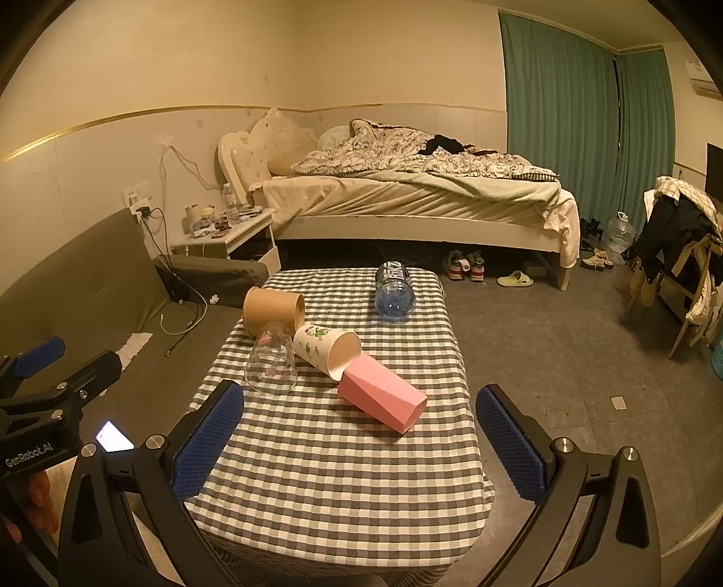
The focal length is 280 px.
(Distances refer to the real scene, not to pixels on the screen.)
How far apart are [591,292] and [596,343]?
58.3cm

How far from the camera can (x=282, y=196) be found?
59.49 inches

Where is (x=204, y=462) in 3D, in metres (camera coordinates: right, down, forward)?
(-0.052, 0.053, 0.071)

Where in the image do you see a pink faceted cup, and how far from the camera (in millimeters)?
(381, 398), 299 millimeters

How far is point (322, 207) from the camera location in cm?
150.0

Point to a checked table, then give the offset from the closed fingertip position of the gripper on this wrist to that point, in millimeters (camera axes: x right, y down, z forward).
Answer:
(326,474), offset (-41, 156, 139)

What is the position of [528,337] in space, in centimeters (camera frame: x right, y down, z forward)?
(78.8, 16.3, 113.8)

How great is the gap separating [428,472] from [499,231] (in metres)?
1.407

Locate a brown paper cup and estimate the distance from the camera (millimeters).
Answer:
[273, 312], 426 millimeters

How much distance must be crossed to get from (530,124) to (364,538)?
130.88 inches

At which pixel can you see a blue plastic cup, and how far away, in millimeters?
[393, 291], 474 millimeters

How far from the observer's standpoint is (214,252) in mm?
1108

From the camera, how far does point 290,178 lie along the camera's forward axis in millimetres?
1519

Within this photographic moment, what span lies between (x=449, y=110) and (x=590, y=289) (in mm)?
2109

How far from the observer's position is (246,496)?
9.35 inches

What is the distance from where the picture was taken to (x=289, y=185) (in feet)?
4.894

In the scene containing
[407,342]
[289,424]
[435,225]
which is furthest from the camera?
[435,225]

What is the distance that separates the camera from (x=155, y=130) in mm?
868

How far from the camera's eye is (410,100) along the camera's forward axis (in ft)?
7.309

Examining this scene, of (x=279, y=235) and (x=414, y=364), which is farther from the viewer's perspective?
(x=279, y=235)

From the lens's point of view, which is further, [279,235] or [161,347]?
[279,235]

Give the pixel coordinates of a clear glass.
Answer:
(271, 364)
